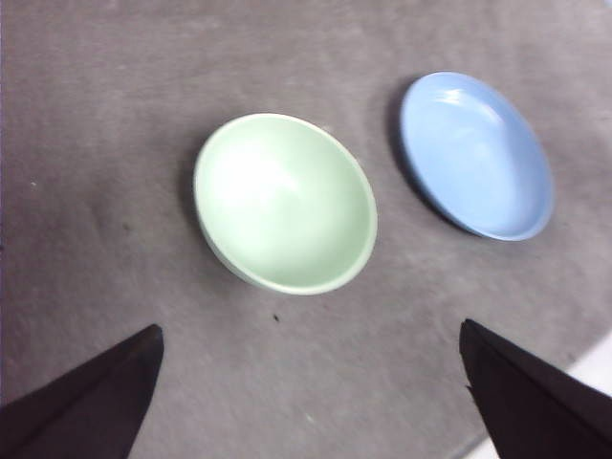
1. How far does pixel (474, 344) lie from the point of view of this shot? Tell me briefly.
Estimated at 0.110 m.
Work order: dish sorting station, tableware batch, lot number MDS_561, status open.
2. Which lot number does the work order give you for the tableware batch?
The lot number for the tableware batch is MDS_561.
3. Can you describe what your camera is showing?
A pale green dish and a blue dish sit on a dark greyish surface, with dark gripper fingers at the bottom corners of the view.
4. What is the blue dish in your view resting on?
The blue dish is resting on a dark greyish surface.
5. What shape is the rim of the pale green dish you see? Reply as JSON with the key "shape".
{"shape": "round"}
